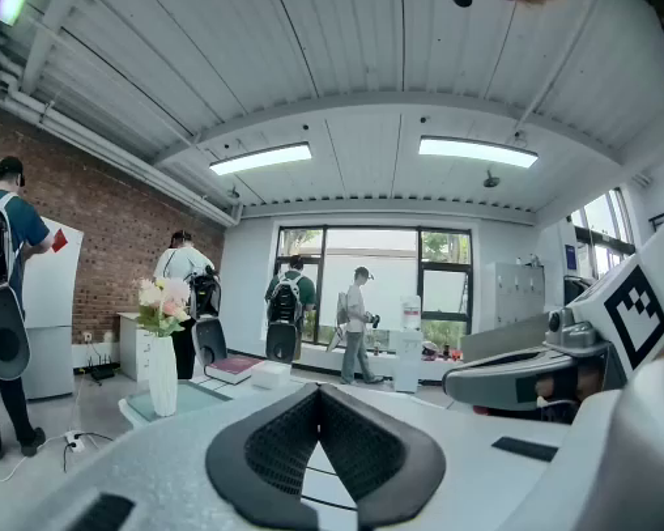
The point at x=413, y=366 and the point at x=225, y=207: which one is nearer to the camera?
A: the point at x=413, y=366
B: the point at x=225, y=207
A

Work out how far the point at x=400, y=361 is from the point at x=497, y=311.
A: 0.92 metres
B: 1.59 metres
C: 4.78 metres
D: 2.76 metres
B

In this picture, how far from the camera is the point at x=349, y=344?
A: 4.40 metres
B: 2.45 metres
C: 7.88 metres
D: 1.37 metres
B

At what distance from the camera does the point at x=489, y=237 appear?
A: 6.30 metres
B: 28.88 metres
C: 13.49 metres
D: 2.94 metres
D

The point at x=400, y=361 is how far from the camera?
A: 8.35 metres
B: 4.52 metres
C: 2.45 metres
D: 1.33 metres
C

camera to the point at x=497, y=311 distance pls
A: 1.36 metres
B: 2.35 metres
B

